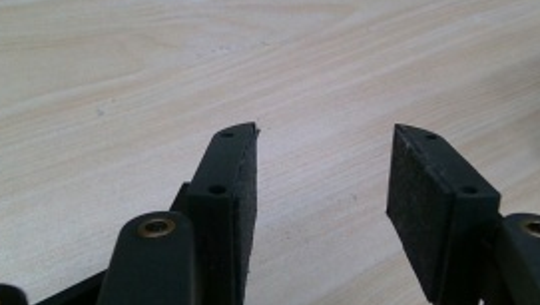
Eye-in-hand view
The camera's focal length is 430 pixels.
Question: How far away from the viewer does the spot at pixel (30, 238) sit in mm? Number only.
Answer: 147

Question: So which is further, the spot at pixel (158, 260) or the spot at pixel (210, 58)?
Answer: spot at pixel (210, 58)

Question: Need depth of the spot at pixel (58, 186) from the camera. Use mm. Number only.
Answer: 159

Question: Depth of the spot at pixel (503, 148) from the viewer in mm? Number only.
Answer: 203

Question: How far does the camera sit from the spot at pixel (435, 156) in mm? Number only.
Answer: 91

Question: Report the point-to-point distance between the spot at pixel (435, 156) and the spot at pixel (503, 148). Use mm. Number only.
Answer: 136

